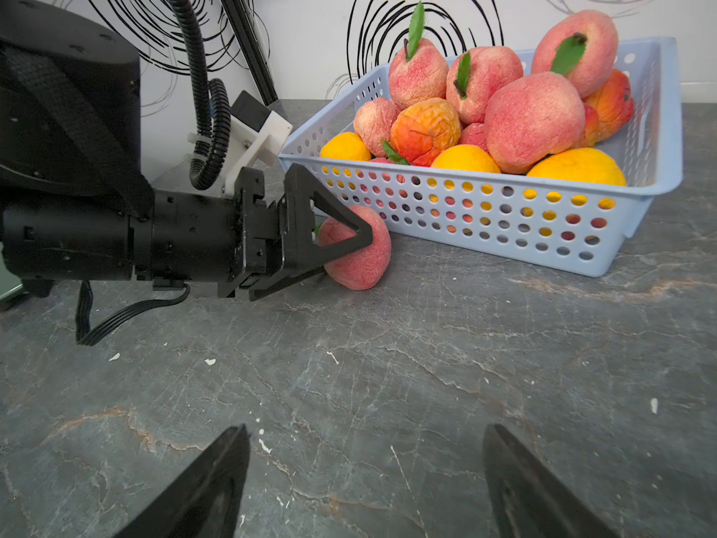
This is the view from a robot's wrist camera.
true distance point (537, 115) to point (215, 153) - 9 inches
line length point (701, 140) to point (588, 246) - 9 inches
point (583, 97) camera depth - 11 inches
3D distance between point (583, 97) and point (48, 246) - 16 inches
sensor-to-point (537, 115) distance - 9 inches
distance from camera to point (588, 246) - 8 inches
nearest to cam (point (48, 246)|point (238, 177)) - Point (48, 246)
point (215, 153) distance from viewpoint - 7 inches
